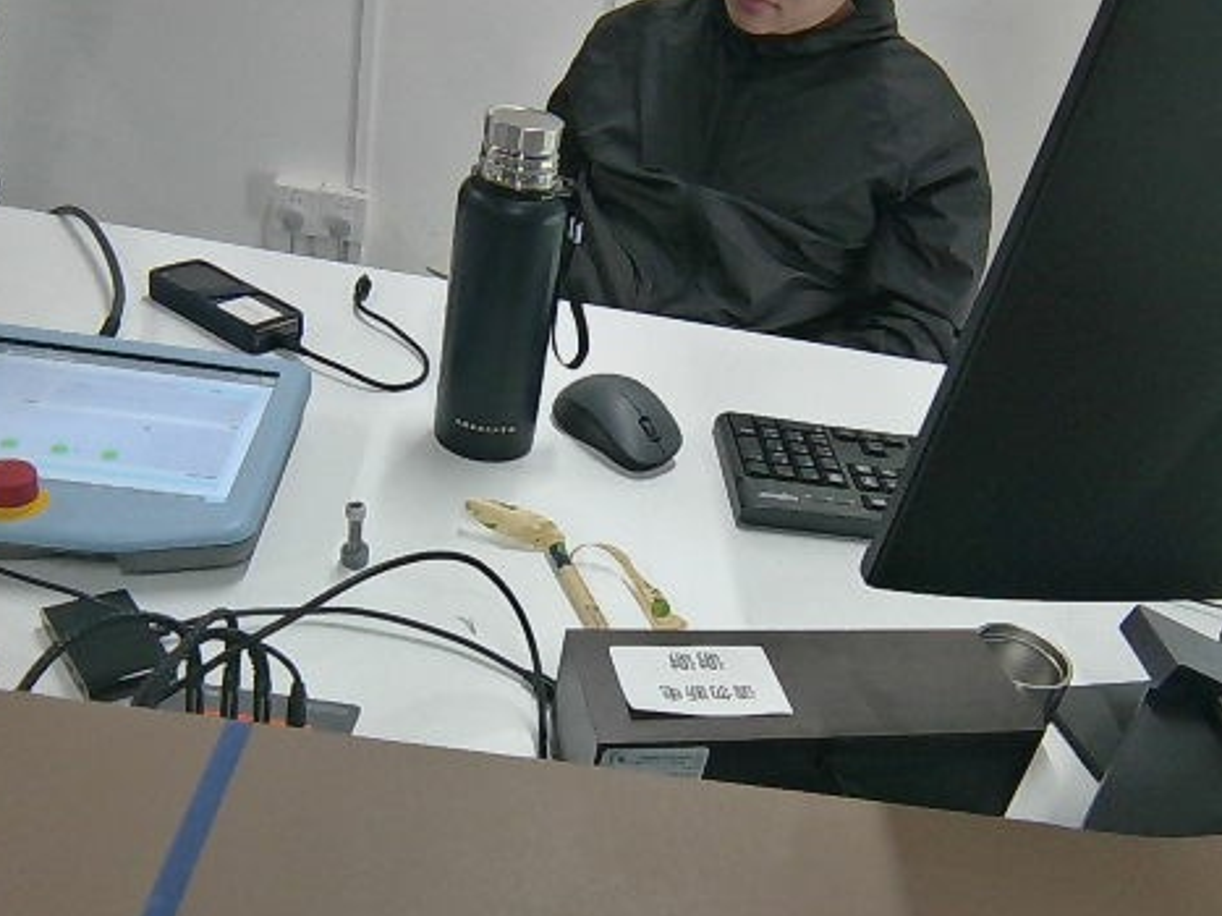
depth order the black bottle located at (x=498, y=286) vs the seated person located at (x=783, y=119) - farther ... seated person
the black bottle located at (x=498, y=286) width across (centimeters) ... 6.6
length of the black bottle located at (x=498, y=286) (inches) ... 9.0
